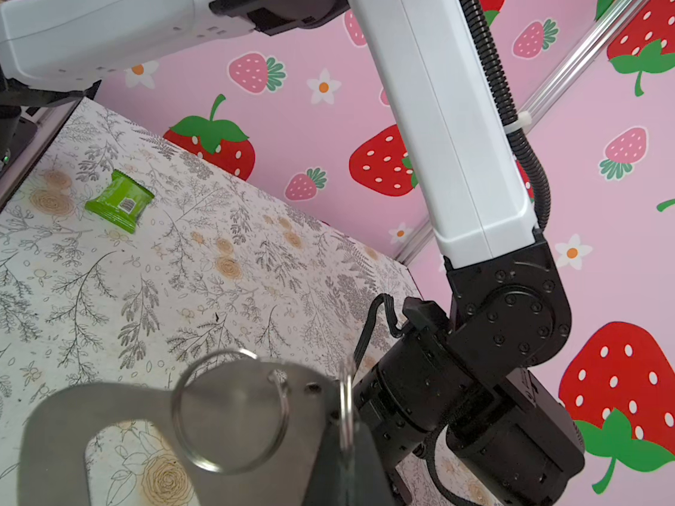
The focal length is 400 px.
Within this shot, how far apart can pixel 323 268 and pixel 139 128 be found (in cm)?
36.6

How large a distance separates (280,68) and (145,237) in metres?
0.39

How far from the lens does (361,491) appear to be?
0.07 metres

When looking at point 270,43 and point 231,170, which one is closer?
point 270,43

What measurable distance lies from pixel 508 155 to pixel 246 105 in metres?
0.61

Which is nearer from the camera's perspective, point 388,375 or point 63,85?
point 388,375

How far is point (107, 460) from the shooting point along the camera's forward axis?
0.988 feet

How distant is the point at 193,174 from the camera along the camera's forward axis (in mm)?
636

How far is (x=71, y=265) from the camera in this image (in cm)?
39.0

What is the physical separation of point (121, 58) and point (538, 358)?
0.33m

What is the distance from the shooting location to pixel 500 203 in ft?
0.69

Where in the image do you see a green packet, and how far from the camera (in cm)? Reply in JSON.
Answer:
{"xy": [121, 197], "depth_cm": 47.1}

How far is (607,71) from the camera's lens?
75.9cm

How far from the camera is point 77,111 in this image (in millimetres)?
558

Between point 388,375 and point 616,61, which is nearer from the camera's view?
point 388,375

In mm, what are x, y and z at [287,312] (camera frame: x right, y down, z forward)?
(-66, 73, 554)

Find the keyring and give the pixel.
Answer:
[177, 422]

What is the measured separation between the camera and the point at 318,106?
0.75 metres

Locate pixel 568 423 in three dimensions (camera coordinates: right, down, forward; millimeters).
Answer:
(152, 104, 268)
